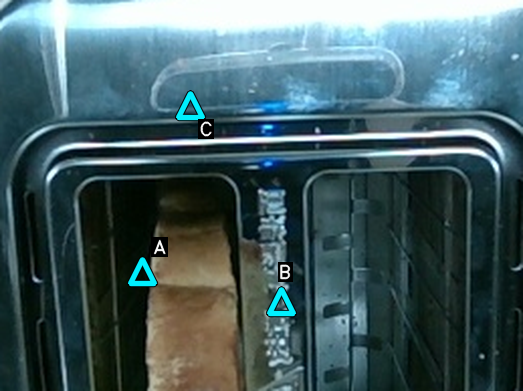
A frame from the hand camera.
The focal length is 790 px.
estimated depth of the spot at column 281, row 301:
18.0 centimetres
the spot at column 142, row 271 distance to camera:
19.3 centimetres
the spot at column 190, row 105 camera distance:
16.9 centimetres
